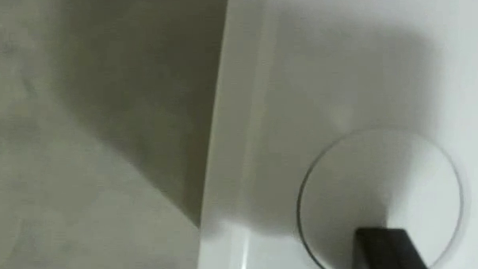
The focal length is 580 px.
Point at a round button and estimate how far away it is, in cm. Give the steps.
Pixel: (381, 182)
Edge pixels: (298, 208), (461, 192)
Span in the image = sqrt((461 - 298)**2 + (208 - 192)**2) = 164 px
Real span ~ 4.9 cm
Depth = focal length * real span / span in the image = 580 * 4.9 / 164 = 17.3 cm
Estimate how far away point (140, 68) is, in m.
0.309
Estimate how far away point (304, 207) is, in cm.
17.2
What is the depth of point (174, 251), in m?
0.338
